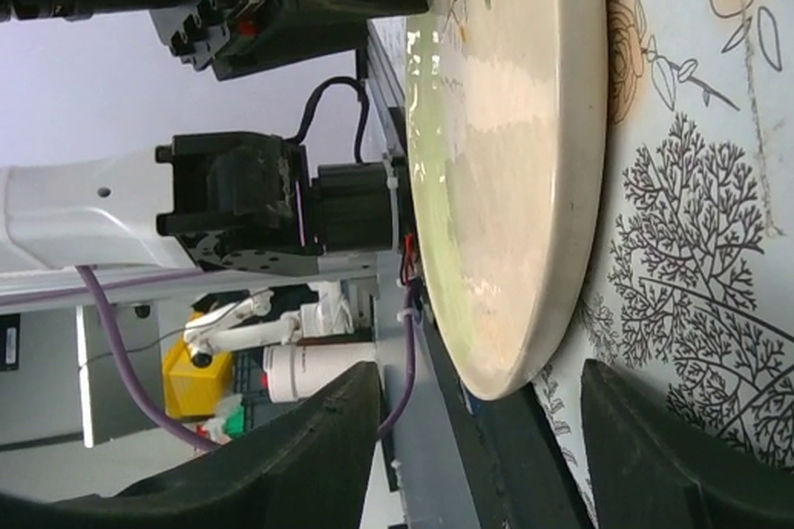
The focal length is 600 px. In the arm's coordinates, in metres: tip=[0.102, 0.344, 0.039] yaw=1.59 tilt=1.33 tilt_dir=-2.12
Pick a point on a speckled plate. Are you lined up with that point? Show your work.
Speckled plate: at (506, 78)
Spot straight below the gripper: (599, 348)
Offset right in the picture ≈ -0.061 m
Offset up in the picture ≈ 0.067 m
Picture right, in the arm's axes = (cos(yaw), sin(yaw)) = (cos(1.59), sin(1.59)) = (-0.019, 1.000)
Picture up, in the arm's axes = (-sin(yaw), cos(yaw)) = (-1.000, -0.019)
Move = offset right * picture right + offset up * picture up = -0.061 * (-0.019, 1.000) + 0.067 * (-1.000, -0.019) = (-0.066, -0.062) m
Target = tip + move = (0.102, 0.344) + (-0.066, -0.062) = (0.036, 0.282) m
Length of the move = sqrt((-0.066)^2 + (-0.062)^2) = 0.091 m
Lined up (within 0.02 m)? 0.091 >= 0.02, so no
